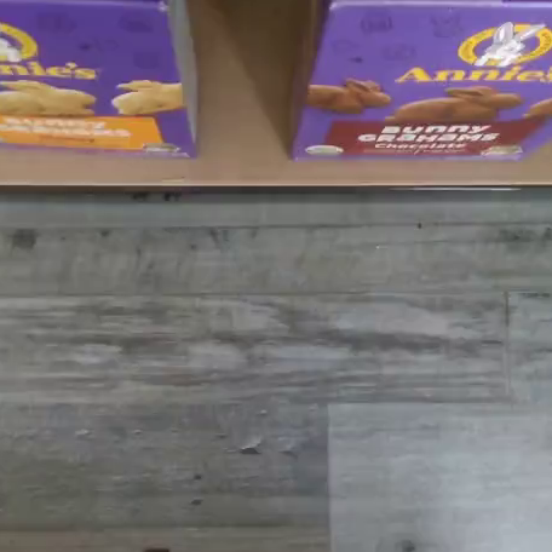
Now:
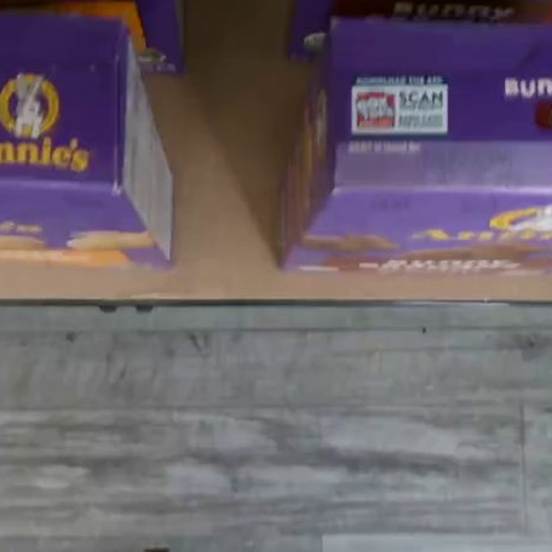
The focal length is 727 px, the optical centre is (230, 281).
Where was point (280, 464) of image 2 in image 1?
[290, 343]
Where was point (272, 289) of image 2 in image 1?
[284, 176]
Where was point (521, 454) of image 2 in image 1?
[505, 334]
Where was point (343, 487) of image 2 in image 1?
[346, 363]
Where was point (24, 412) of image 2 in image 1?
[65, 297]
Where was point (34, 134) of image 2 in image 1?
out of view
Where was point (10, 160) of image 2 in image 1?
out of view
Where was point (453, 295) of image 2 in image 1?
[443, 180]
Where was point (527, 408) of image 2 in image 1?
[511, 294]
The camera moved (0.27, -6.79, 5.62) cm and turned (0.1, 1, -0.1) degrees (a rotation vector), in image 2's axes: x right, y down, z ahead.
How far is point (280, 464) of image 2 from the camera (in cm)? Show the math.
Match in image 1: (290, 343)
Lens distortion: small
Corrected for the turn = (290, 343) rotated by (-0.1, -1, 0.1) degrees = (277, 344)
Shift in y = 344 - 464 = -120 px
Pixels from centre = 344 - 281 = 63 px
Depth = (focal length * move down - pixels from centre * move ahead) / shift = (727 * (-6.79) - 63 * 5.62) / (-120) = (-4936.33 - 354.06) / (-120) = -5290.39 / (-120) = 44.1 cm
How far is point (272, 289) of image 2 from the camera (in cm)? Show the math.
Match in image 1: (284, 176)
Lens distortion: small
Corrected for the turn = (284, 176) rotated by (-0.1, -1, 0.1) degrees = (271, 177)
Shift in y = 177 - 289 = -112 px
Pixels from centre = 177 - 281 = -104 px
Depth = (focal length * move down - pixels from centre * move ahead) / shift = (727 * (-6.79) - (-104) * 5.62) / (-112) = (-4936.33 - (-584.48)) / (-112) = -4351.85 / (-112) = 38.9 cm
